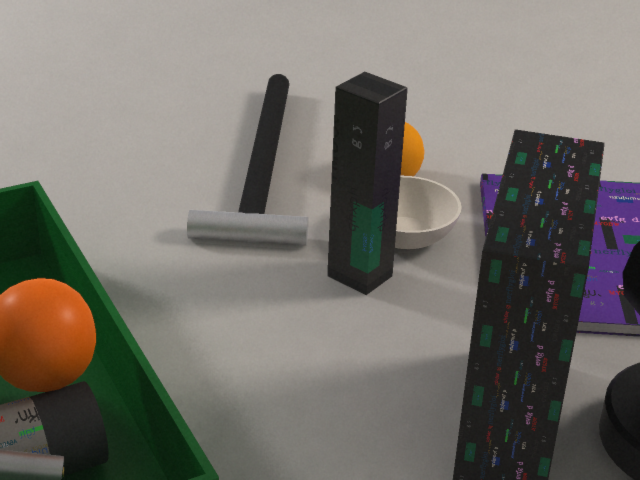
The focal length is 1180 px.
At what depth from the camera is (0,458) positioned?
0.764m

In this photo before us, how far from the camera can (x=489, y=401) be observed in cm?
79.1

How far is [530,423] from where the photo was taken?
0.792m

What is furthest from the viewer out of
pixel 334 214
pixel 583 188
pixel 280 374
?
pixel 334 214

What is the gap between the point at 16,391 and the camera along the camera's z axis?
0.911m

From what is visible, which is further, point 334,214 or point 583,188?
point 334,214

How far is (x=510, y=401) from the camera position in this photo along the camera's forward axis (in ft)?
2.579

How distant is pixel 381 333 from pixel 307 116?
393 millimetres

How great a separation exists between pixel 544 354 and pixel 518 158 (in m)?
0.147

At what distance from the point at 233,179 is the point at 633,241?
395 millimetres

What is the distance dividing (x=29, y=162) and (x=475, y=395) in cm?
60.8

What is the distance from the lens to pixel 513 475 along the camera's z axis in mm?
820

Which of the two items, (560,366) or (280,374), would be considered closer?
(560,366)

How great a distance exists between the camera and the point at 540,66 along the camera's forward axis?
4.733 ft

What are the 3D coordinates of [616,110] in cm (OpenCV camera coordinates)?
(33.8, -14.8, 135.0)

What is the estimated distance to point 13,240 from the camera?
104.7cm

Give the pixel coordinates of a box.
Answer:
(528,307)

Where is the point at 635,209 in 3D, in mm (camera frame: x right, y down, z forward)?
(306, -30, 1147)
